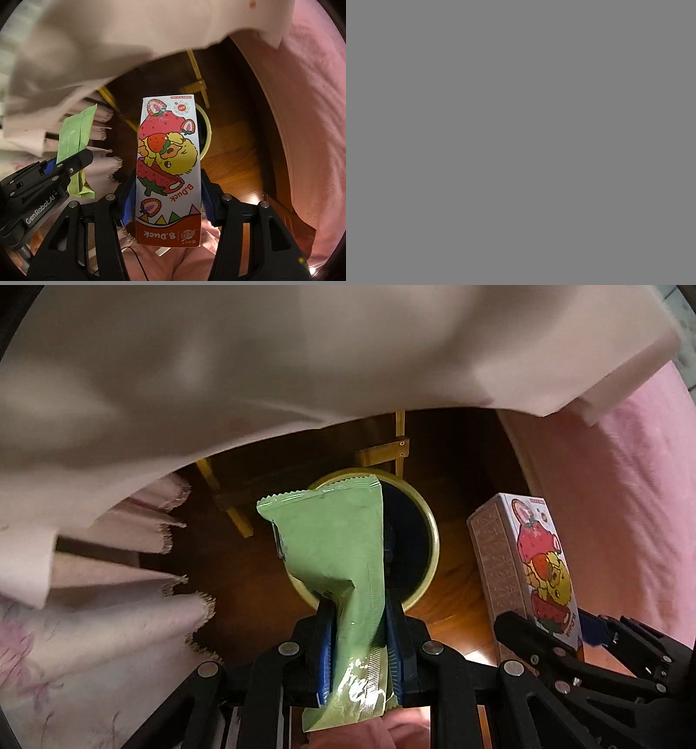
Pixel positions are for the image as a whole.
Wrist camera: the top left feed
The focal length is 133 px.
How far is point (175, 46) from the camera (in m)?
0.14
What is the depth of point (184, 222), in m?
0.08
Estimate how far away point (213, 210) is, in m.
0.07
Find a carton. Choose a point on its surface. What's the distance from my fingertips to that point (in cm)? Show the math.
Where the fingertips would meet: at (173, 172), depth ≈ 12.9 cm
Carton: at (167, 155), depth ≈ 10.4 cm
Ahead = object depth - fingertip depth = 10.4 - 12.9 = -2.5 cm
Right of the fingertips ≈ -0.4 cm
Down from the fingertips ≈ -2.1 cm
Total distance = √(ahead² + right² + down²) = √((-2.5)² + (-0.4)² + (-2.1)²) = 3.3 cm
